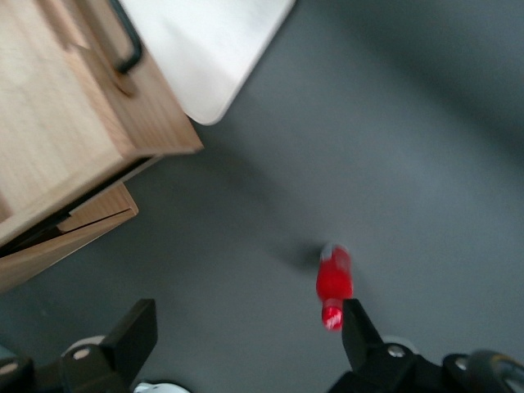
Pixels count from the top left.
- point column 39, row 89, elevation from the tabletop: 246 millimeters
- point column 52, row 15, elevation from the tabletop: 281 millimeters
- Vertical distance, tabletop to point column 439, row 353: 0 millimeters
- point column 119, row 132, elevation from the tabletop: 307 millimeters
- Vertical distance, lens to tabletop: 532 millimeters
